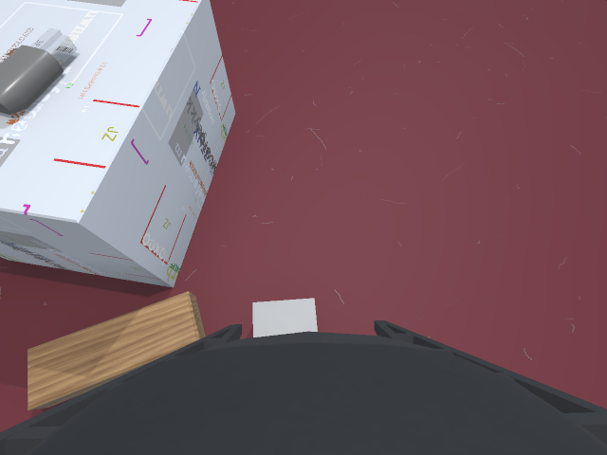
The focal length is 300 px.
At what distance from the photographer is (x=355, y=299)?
7.85 inches

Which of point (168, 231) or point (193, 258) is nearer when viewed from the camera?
point (168, 231)

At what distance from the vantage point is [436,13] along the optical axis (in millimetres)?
348

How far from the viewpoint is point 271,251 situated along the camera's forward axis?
0.697 feet

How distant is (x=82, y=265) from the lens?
181 mm

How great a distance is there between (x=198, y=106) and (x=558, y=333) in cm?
27.9

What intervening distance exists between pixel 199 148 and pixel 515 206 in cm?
24.5

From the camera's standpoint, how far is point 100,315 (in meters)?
0.190

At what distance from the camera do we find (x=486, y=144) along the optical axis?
0.859 ft

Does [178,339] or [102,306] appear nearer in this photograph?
[178,339]

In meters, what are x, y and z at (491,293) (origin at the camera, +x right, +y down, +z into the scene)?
(0.130, 0.045, 0.204)

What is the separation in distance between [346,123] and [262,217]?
4.73 inches

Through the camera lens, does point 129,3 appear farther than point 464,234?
No

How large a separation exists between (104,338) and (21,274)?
0.091 metres

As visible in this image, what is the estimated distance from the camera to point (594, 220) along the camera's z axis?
23.1cm

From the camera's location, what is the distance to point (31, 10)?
6.56 inches

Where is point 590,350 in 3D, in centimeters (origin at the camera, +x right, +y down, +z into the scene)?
(18.4, 7.9, 18.9)
